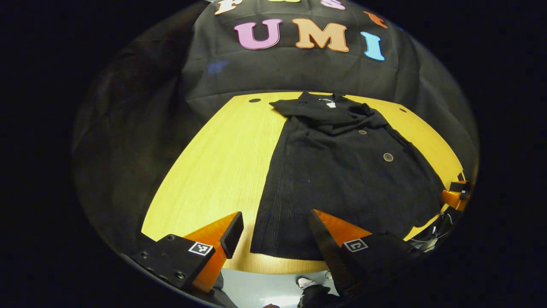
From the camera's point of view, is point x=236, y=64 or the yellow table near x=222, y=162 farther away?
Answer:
Point x=236, y=64
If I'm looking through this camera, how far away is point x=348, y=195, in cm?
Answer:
17.3 centimetres
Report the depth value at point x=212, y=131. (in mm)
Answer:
358 millimetres
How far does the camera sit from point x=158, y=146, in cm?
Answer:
49.1 centimetres
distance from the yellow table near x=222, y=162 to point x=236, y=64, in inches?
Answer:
28.7 inches
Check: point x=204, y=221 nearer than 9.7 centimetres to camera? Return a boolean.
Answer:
False
